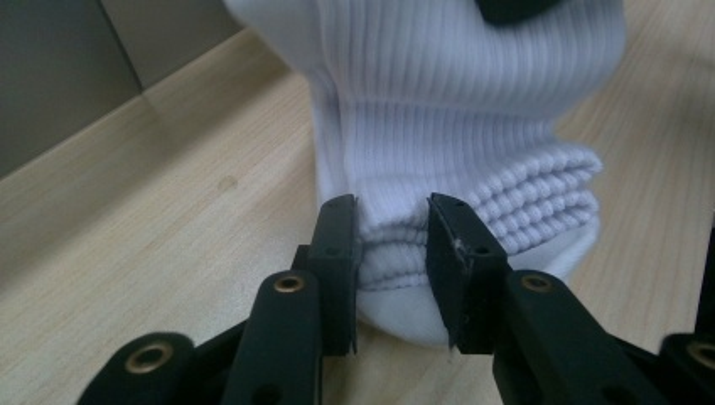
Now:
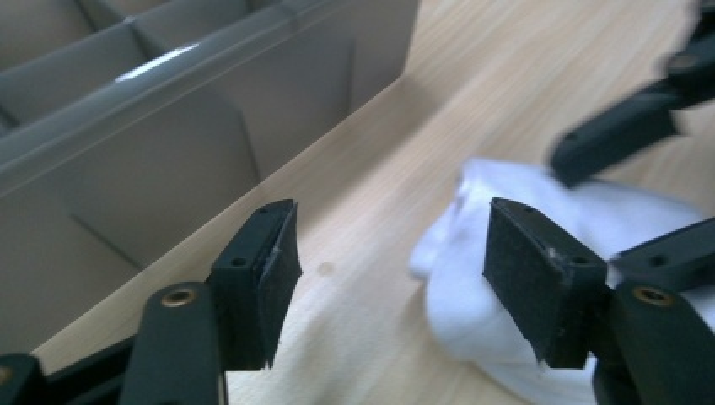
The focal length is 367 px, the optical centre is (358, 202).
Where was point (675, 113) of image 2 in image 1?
moved
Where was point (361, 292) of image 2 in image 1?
[273, 206]
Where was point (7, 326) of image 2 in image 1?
out of view
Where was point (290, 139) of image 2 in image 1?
[178, 31]
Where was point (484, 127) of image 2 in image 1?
hidden
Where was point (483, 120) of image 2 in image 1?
hidden
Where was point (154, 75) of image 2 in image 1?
out of view
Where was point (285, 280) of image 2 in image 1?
on the gripper
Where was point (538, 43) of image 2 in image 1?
out of view
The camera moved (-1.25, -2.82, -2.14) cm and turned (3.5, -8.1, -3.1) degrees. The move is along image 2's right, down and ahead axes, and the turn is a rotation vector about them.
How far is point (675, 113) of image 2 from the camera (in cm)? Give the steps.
Same point in image 1: it moved, so can't triangulate
Estimated depth ≈ 11.7 cm
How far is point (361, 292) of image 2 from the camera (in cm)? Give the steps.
Same point in image 1: (273, 206)
Lens distortion: small
Without the rotation = (273, 206) rotated by (-3.5, 8.1, 3.1) degrees = (325, 225)
Shift in y = 225 − 292 = -67 px
Pixels from centre = 225 − 202 = 23 px
Depth = (focal length × move down − pixels from centre × move ahead) / shift = (367 × (-2.82) − 23 × (-2.14)) / (-67) = (-1034.94 − (-49.22)) / (-67) = -985.72 / (-67) = 14.7 cm
